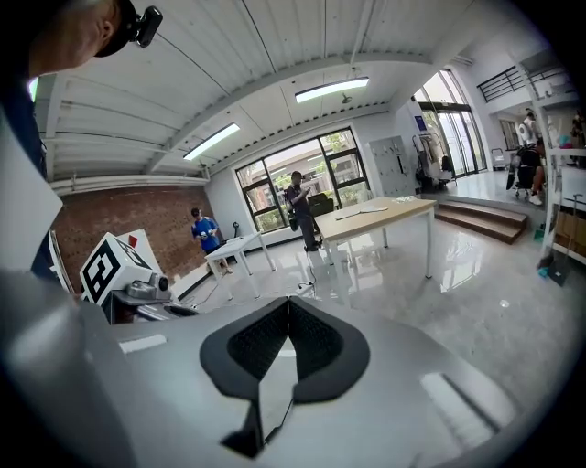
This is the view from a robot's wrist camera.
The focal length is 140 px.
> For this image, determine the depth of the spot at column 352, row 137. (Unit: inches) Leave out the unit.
123.1
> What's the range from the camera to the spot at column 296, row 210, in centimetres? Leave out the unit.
258.4
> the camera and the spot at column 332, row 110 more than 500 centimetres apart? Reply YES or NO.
NO
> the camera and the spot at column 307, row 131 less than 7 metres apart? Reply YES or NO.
YES
